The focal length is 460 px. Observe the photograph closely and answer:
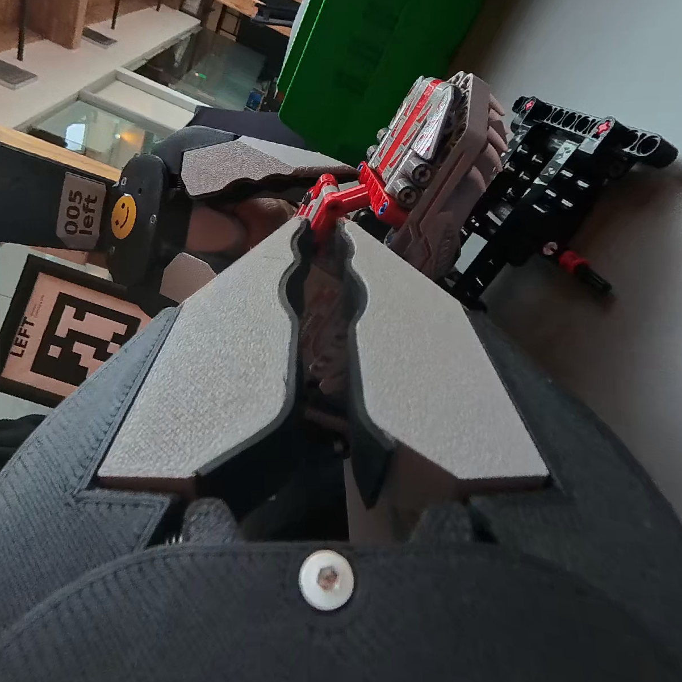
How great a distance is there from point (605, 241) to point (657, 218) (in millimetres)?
18

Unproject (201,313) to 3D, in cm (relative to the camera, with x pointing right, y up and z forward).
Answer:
(-2.9, 0.7, 9.3)

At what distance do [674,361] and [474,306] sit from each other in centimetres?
6.9

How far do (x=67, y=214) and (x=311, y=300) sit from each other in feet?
0.526

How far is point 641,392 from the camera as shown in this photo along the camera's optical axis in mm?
134

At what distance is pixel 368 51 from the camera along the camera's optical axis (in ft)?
0.941

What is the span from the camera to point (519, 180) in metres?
0.171

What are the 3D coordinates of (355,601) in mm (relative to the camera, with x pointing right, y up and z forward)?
(1, -26, 54)

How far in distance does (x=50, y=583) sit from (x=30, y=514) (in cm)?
1.0

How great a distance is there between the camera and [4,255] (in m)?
3.213

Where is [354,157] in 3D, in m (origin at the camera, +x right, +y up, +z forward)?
(0.009, 0.146, 0.332)

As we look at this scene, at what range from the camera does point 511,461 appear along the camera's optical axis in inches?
2.81

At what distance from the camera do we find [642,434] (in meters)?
0.132

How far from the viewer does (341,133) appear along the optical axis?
12.52 inches

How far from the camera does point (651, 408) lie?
131 millimetres

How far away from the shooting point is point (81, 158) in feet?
3.250
